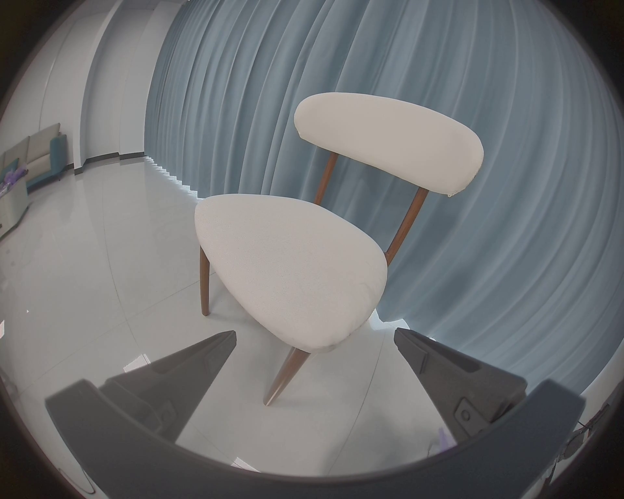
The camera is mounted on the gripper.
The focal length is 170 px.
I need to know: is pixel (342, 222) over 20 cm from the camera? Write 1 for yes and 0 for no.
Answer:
1
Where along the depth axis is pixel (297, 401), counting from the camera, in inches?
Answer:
about 15.8 in
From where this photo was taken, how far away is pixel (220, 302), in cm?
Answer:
about 59.4 cm
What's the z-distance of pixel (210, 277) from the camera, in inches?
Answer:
about 26.3 in
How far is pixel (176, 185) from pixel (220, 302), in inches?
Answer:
about 54.6 in
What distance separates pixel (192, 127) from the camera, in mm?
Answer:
about 856 mm
